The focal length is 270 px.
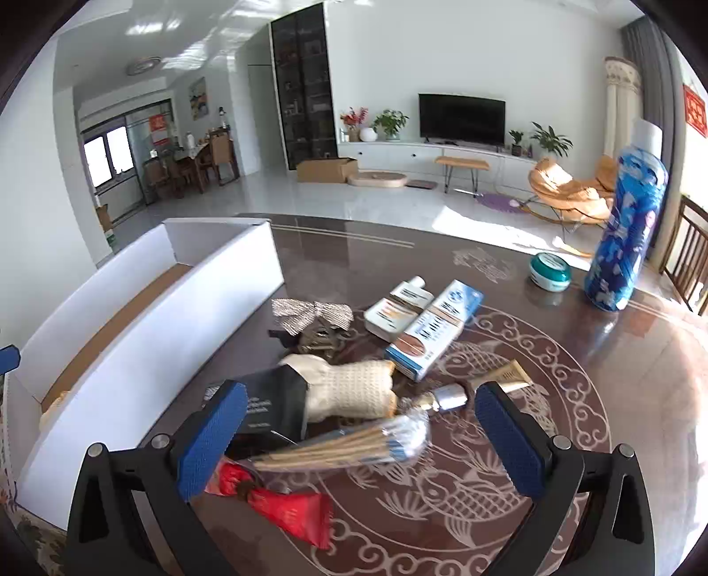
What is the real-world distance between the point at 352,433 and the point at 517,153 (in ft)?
9.511

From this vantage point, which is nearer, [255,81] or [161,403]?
[161,403]

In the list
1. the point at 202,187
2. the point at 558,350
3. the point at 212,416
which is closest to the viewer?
the point at 212,416

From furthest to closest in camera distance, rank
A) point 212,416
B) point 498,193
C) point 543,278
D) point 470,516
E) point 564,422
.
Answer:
point 498,193 → point 543,278 → point 564,422 → point 470,516 → point 212,416

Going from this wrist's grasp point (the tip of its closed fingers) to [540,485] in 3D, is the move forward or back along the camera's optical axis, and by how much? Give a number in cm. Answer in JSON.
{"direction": "back", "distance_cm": 7.8}

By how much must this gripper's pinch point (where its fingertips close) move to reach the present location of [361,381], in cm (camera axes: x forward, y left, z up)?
(8.8, 0.0, -2.8)

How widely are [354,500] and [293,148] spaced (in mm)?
3759

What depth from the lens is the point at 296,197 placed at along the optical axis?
2.532 m

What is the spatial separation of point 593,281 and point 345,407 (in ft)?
1.404

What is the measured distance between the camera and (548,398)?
22.0cm

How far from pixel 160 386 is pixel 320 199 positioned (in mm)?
2382

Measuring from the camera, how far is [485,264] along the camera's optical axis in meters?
0.406

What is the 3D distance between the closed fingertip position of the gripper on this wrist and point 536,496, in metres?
0.095

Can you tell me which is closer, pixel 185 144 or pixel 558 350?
pixel 558 350

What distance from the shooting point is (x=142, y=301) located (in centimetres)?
39.7

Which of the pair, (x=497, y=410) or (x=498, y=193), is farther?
(x=498, y=193)

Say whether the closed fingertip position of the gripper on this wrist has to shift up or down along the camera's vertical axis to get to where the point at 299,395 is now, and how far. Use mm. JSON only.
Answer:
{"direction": "down", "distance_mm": 38}

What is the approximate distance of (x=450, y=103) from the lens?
205.0 cm

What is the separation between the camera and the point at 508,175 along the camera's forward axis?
2117mm

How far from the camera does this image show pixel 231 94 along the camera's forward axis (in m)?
2.994

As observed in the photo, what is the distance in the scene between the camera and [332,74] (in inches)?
86.44

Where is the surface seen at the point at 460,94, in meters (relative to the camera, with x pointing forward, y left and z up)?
(1.974, -0.997, 2.069)

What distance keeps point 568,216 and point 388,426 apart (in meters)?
1.802

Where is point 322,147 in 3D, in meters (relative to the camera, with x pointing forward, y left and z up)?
(2.925, 0.465, 1.908)

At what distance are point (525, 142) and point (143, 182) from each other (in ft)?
19.529

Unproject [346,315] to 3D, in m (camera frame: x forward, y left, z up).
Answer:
(0.291, 0.015, -0.014)

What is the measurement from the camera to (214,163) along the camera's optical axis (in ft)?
10.936
